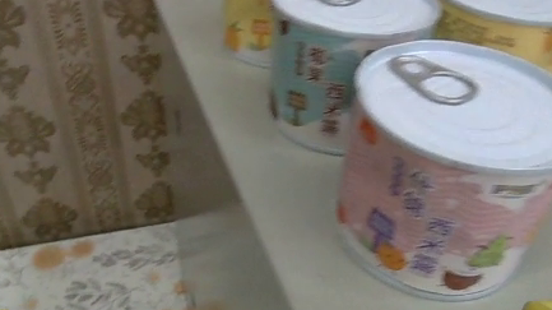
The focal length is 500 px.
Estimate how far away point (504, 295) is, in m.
0.176
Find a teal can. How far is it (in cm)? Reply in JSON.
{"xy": [349, 52], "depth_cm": 20.1}
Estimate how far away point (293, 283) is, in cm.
17.6
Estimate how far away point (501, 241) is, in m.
0.155
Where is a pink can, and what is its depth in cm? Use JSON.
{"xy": [464, 167], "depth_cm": 13.8}
